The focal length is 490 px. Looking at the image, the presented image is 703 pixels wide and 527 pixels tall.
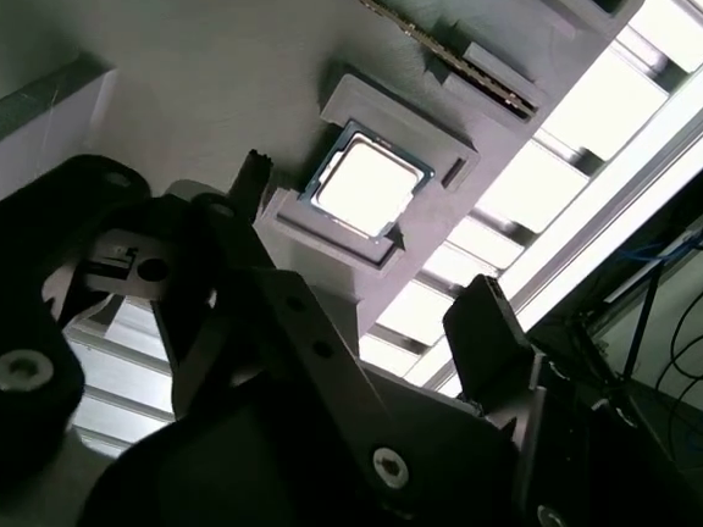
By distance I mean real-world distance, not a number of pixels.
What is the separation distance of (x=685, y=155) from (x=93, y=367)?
0.299m

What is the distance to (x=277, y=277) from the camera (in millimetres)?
95

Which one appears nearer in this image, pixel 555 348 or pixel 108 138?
pixel 108 138

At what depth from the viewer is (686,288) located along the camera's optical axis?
116.6 centimetres

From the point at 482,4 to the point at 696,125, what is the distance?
104mm

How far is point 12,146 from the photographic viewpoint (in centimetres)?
11.7

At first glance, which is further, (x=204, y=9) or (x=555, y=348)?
(x=555, y=348)

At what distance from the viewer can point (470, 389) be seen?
0.131m

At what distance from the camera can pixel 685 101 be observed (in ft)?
0.615

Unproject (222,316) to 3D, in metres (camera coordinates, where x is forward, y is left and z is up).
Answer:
(0.097, 0.026, -0.011)

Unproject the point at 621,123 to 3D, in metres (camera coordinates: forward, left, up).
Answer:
(0.192, -0.106, 0.055)

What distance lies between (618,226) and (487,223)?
0.191ft

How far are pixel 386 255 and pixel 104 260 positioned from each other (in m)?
0.124

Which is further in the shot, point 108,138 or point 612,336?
point 612,336

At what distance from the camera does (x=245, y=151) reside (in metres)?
0.183

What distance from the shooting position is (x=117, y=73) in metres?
0.164

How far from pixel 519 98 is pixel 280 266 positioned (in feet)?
0.383

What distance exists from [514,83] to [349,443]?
12.5cm

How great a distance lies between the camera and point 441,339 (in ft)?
0.831

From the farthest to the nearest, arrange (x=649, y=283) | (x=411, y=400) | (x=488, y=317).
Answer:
(x=649, y=283)
(x=488, y=317)
(x=411, y=400)

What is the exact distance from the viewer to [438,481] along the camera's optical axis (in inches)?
2.89

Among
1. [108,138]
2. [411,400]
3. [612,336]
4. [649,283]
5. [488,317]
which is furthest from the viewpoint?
[612,336]

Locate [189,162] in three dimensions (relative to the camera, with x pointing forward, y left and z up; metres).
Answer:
(0.184, 0.062, 0.039)
